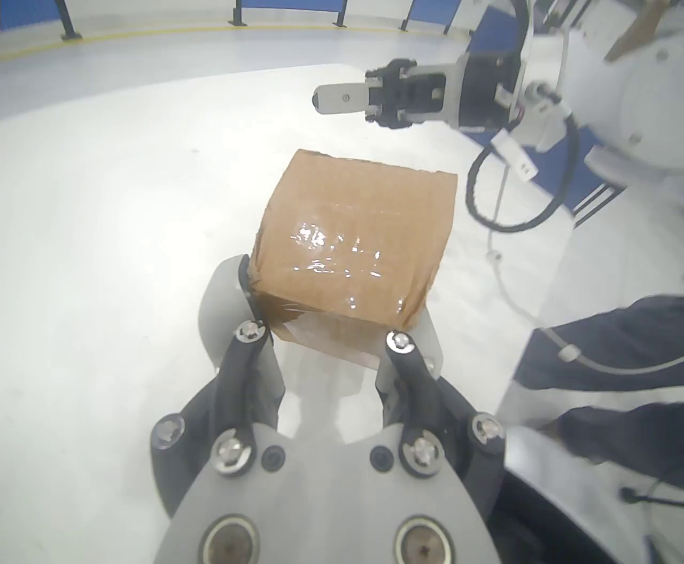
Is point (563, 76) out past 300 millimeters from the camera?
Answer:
no
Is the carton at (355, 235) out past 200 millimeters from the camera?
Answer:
no
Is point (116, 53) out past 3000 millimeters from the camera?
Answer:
no
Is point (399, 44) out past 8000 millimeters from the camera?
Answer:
no
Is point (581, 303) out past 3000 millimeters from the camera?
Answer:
no
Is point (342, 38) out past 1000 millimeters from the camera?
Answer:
yes
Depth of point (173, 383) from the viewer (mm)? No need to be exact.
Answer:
roughly 170 millimeters
